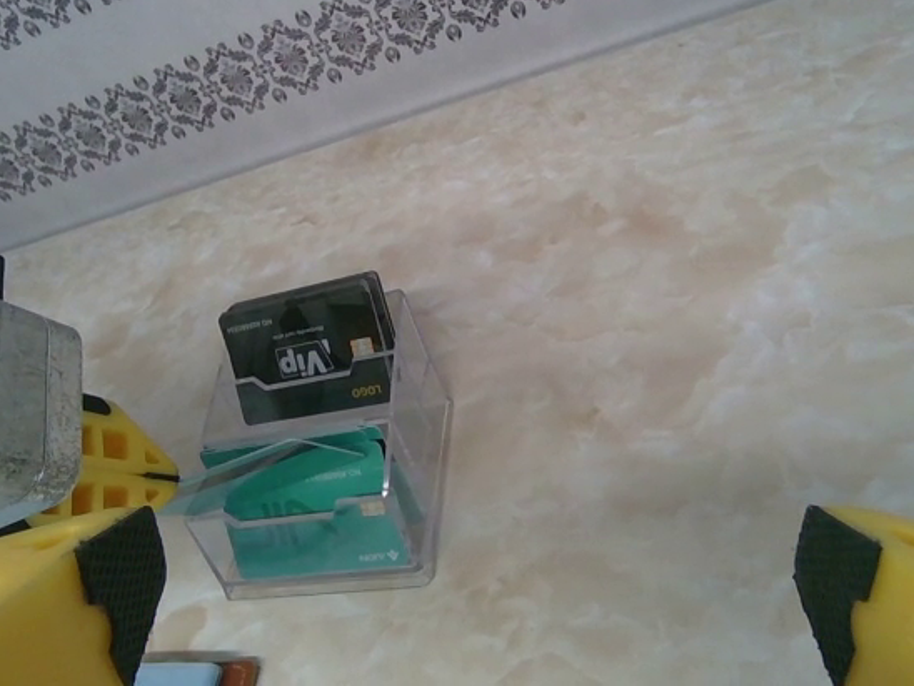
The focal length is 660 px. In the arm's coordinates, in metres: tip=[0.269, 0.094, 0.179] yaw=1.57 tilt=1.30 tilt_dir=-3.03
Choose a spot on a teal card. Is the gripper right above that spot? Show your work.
Teal card: pixel (284, 476)
Where the gripper would land: below the image
Gap right in the image ≈ -0.139 m
Gap up in the image ≈ 0.113 m
Image right, in the arm's axes = (cos(yaw), sin(yaw)) = (cos(1.57), sin(1.57)) = (0.001, 1.000)
Image up, in the arm's axes = (-sin(yaw), cos(yaw)) = (-1.000, 0.001)
Move = gap right * image right + gap up * image up = -0.139 * (0.001, 1.000) + 0.113 * (-1.000, 0.001) = (-0.113, -0.139) m
Target = tip + move = (0.269, 0.094) + (-0.113, -0.139) = (0.156, -0.045) m
Distance to move = sqrt((-0.113)^2 + (-0.139)^2) = 0.179 m
Lined up (within 0.02 m)? 0.179 >= 0.02, so no
